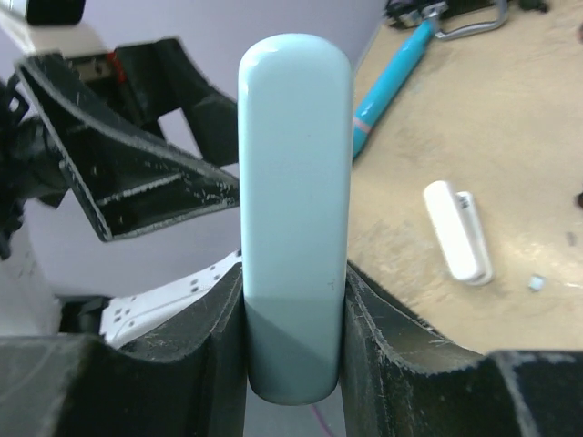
The blue pen at x=387, y=86 further away than the pale blue stapler at x=294, y=182? -> yes
the depth at the spot at x=549, y=229? -> roughly 35.7 centimeters
At what distance from the camera does the spot at x=521, y=319 appear? -> roughly 35.1 centimeters
